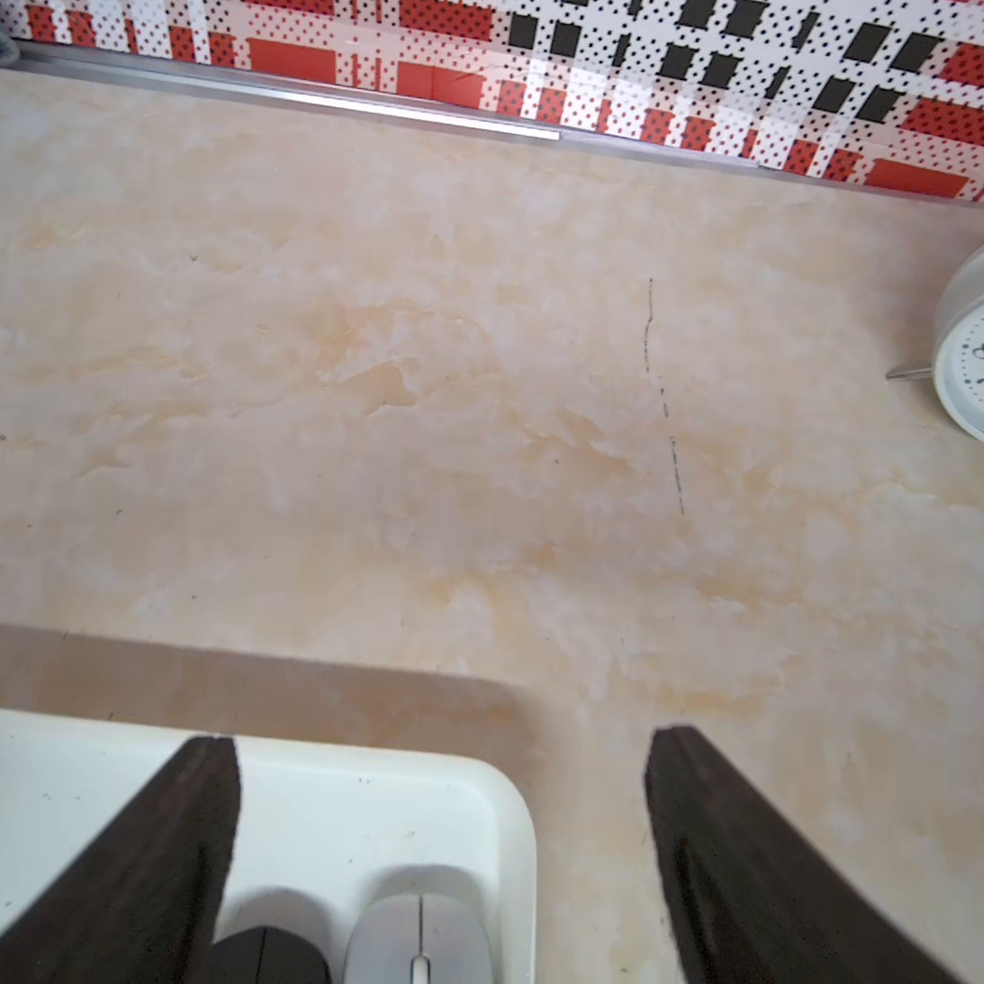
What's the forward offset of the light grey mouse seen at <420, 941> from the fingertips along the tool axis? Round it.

0.06 m

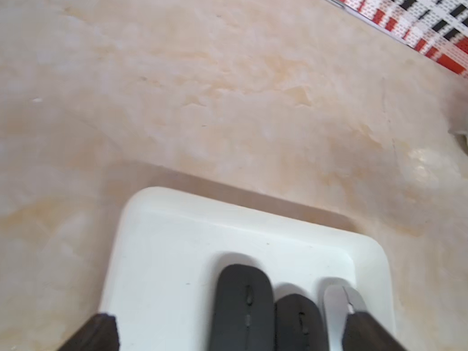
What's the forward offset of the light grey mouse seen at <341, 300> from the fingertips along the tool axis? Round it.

0.15 m

